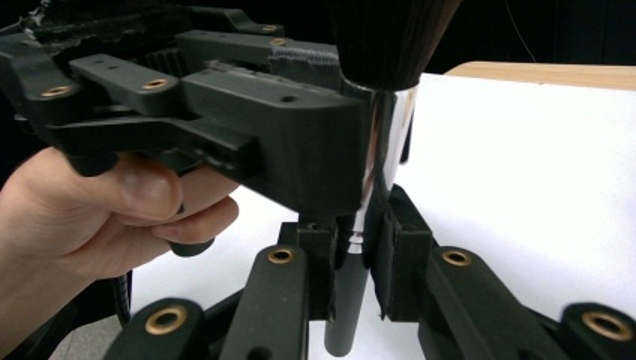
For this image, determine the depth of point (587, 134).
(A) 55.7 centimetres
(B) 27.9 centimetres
(B)
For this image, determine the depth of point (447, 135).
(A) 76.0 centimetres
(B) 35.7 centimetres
(B)
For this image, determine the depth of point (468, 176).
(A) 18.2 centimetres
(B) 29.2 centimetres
(B)
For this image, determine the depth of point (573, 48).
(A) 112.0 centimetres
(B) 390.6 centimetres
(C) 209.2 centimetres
(A)
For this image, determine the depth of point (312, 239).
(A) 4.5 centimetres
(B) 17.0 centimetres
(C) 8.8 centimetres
(C)
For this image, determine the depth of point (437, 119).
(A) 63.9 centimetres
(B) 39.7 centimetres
(B)
